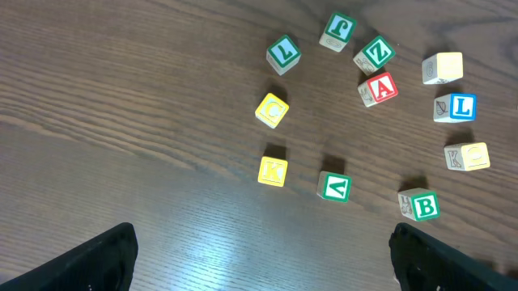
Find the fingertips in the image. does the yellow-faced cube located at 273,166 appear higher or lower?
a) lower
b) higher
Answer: b
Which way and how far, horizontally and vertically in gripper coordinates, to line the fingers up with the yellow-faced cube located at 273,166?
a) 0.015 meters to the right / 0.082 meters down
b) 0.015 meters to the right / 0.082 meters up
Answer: a
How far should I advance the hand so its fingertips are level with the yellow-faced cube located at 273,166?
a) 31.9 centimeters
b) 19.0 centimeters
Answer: b
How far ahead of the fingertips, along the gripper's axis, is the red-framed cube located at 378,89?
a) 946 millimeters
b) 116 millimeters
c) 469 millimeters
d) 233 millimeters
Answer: d
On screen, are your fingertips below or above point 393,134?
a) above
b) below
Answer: b
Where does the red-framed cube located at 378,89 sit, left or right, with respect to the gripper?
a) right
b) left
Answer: a
